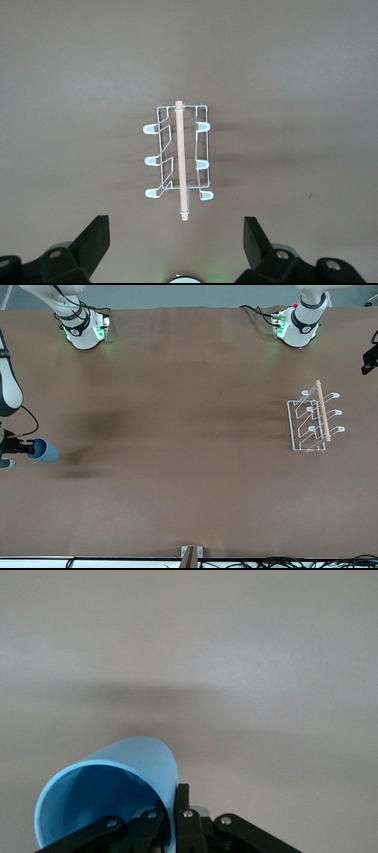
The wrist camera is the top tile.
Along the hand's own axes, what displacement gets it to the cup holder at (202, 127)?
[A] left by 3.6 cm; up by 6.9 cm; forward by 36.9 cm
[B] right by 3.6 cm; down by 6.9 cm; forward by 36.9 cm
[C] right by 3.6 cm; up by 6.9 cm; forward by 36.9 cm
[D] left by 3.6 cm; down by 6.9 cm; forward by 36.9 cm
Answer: C
